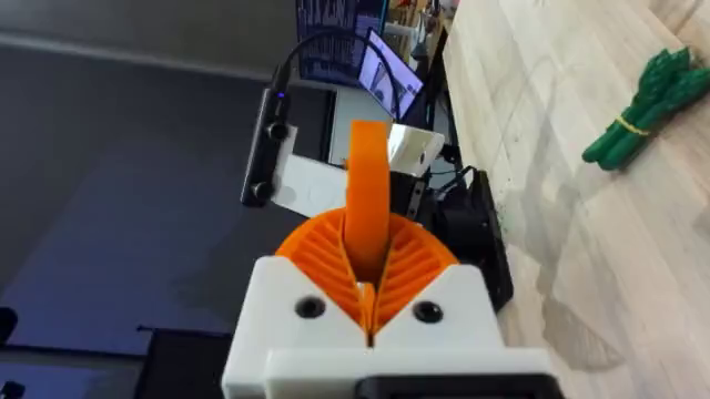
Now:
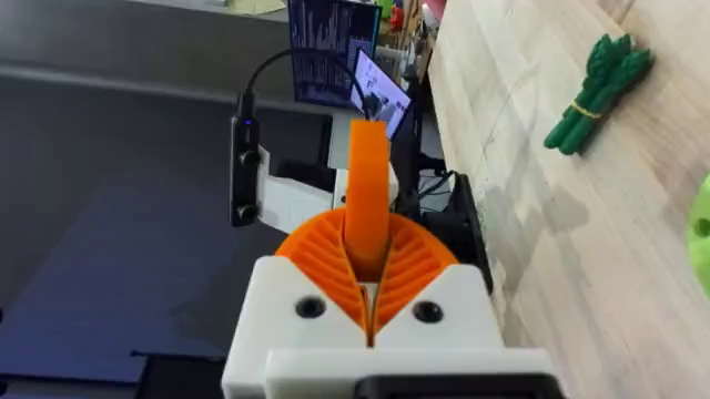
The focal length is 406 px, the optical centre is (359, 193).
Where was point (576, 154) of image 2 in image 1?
[617, 170]
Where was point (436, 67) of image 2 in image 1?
[452, 52]
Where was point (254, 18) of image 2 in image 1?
out of view
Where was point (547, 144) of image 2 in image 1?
[585, 158]
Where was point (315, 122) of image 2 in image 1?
[318, 99]
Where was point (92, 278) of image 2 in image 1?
[97, 253]
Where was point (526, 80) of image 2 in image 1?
[558, 80]
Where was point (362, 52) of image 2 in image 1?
[373, 33]
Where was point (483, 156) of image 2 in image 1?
[504, 154]
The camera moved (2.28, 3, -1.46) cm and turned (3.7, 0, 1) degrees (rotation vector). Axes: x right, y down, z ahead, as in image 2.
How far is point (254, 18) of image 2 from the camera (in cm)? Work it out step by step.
Same point in image 1: out of view, so can't triangulate
Depth: about 289.4 cm
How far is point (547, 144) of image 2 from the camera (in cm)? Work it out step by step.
Same point in image 1: (585, 158)
Lens distortion: small
With the camera's turn undone = (585, 158) rotated by (-3.7, 0, -1) degrees = (584, 180)
Disparity in x = 584 - 547 = 37 px
Pixels from centre = 584 - 359 = 225 px
Depth = (focal length * move right - pixels from centre * move ahead) / disparity = (406 * 2.28 - 225 * (-1.46)) / 37 = (925.68 - (-328.5)) / 37 = 1254.18 / 37 = 33.9 cm
